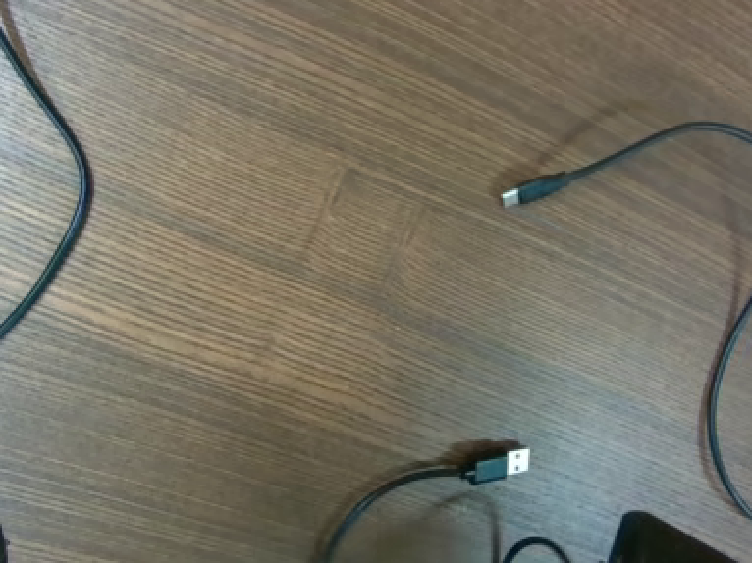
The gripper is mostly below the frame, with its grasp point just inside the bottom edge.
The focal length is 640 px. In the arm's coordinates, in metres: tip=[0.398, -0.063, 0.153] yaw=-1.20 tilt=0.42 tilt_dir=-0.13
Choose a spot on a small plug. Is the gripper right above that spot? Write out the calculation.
Small plug: at (542, 185)
Where the gripper would land: (226, 361)
Gap right in the image ≈ 0.135 m
Gap up in the image ≈ 0.074 m
Image right, in the arm's axes = (cos(yaw), sin(yaw)) = (cos(-1.20), sin(-1.20)) = (0.362, -0.932)
Image up, in the arm's axes = (-sin(yaw), cos(yaw)) = (0.932, 0.362)
Move = gap right × image right + gap up × image up = 0.135 × (0.362, -0.932) + 0.074 × (0.932, 0.362) = (0.118, -0.099) m
New position = tip + move = (0.398, -0.063) + (0.118, -0.099) = (0.516, -0.162) m
Length of the move = √(0.118² + (-0.099)²) = 0.154 m
Lined up (within 0.02 m)? 0.154 ≥ 0.02, so no
